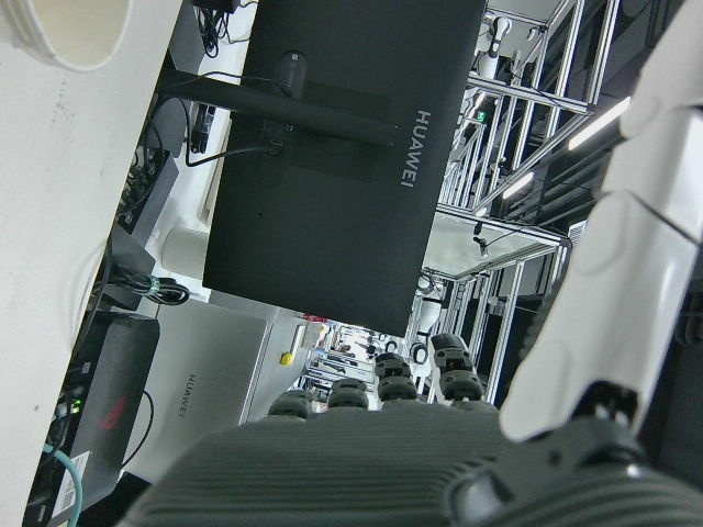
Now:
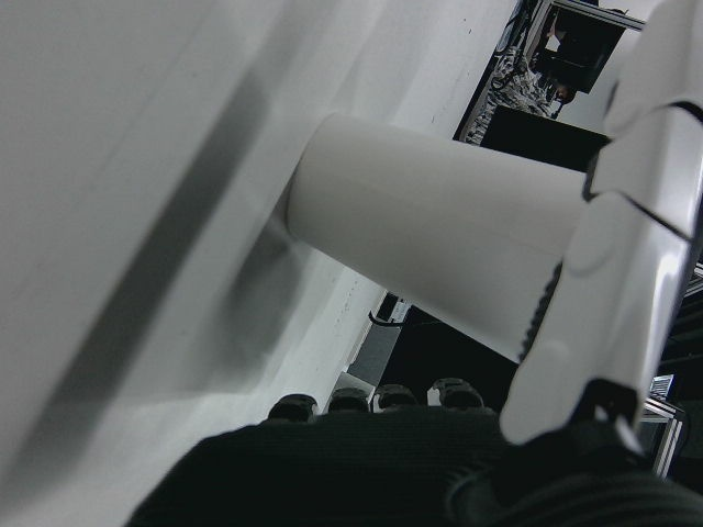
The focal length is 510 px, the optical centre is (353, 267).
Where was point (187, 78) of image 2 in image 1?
out of view
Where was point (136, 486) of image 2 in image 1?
out of view
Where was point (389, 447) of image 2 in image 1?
on the gripper
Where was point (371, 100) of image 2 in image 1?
out of view
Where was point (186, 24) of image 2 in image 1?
out of view
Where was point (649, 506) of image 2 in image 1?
on the gripper
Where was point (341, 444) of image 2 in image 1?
on the gripper
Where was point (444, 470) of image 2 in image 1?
on the gripper
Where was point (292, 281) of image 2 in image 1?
out of view
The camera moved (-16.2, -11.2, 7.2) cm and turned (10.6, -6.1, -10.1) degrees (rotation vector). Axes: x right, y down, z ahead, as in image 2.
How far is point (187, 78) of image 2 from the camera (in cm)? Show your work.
Match in image 1: out of view, so can't triangulate
Depth ≈ 10.7 cm
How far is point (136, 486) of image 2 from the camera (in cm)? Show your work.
Match in image 1: out of view, so can't triangulate
Depth ≈ 16.6 cm
